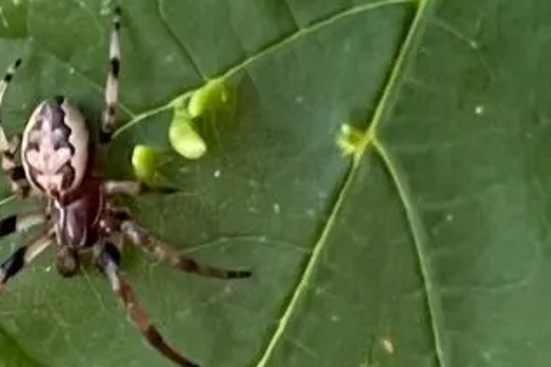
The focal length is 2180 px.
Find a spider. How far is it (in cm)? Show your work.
Location: (70, 209)
Opposite edges: (115, 11), (164, 355)
Apparent size = √((164 − 115)² + (355 − 11)²) = 347 px
True size ≈ 2.0 cm
Distance = focal length × true size / apparent size = 2180 × 2.0 / 347 = 12.6 cm
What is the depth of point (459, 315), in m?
0.12
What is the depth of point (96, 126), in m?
0.12
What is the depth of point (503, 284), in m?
0.11
